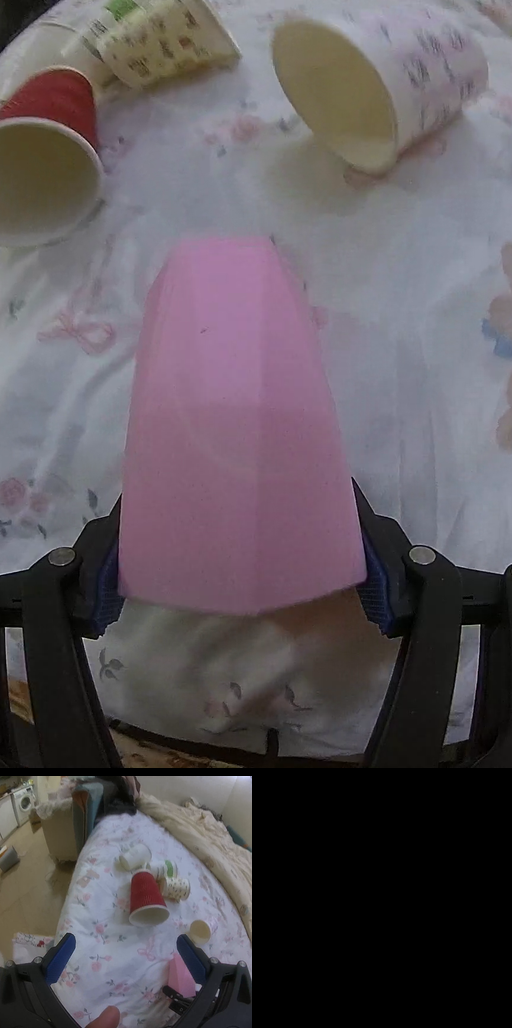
**Tell me how far it is between the red ribbed cup located at (145,896) and the pink cup located at (178,977). [mm] Return JSON.**
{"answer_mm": 186}

**Who is nearer to the camera, the cream duvet located at (222,853) or the red ribbed cup located at (145,896)? Return JSON.**
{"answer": "red ribbed cup"}

**What's the camera's distance to the point at (192,927)? [mm] Return JSON.**
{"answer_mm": 288}

**What distance separates the point at (153,924) from the camera? [mm] Return JSON.**
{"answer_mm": 279}

**So how far away from us is the pink cup located at (178,977) in this picture? [mm] Return JSON.**
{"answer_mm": 190}

